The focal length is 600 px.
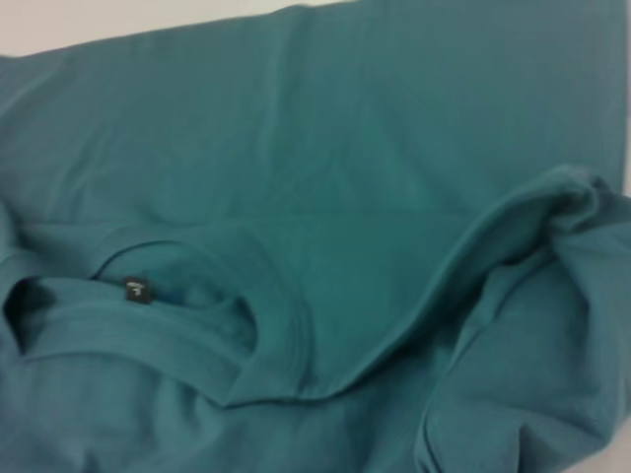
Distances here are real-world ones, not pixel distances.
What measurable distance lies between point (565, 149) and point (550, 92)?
1.63 inches

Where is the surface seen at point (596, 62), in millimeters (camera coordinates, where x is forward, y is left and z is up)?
(339, -154, 99)

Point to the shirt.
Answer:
(375,149)

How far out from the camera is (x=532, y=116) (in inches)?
13.13

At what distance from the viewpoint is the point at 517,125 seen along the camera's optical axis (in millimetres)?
334

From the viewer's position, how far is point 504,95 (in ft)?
1.139

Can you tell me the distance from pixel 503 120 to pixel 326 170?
10.6cm

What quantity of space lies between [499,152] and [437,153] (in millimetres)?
34

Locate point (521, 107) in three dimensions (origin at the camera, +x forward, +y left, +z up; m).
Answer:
(0.339, -0.112, 0.074)

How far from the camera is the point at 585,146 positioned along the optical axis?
31.4 centimetres

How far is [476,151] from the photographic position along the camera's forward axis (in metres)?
0.333

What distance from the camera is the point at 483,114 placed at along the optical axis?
0.345 m

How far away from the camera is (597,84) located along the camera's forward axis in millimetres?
331

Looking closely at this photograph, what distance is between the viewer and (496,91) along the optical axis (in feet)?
1.148
